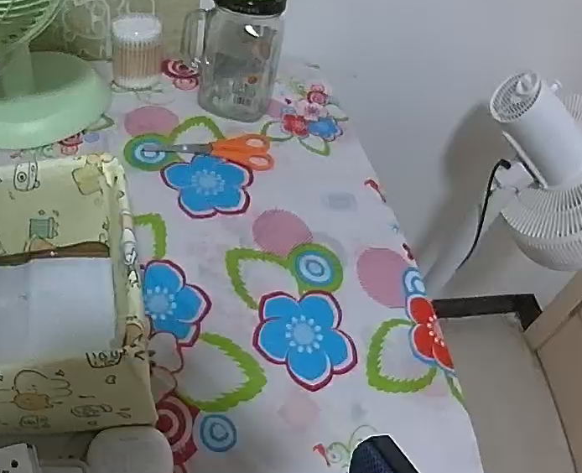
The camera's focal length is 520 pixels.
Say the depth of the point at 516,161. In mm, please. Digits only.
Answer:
703
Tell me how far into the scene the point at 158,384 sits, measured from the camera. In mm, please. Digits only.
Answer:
334
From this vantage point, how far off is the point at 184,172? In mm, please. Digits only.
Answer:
476
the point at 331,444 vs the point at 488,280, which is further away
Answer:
point at 488,280
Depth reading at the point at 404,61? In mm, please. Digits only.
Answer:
717
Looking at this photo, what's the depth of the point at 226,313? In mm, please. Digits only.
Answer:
384
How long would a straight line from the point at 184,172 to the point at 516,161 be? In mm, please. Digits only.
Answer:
493
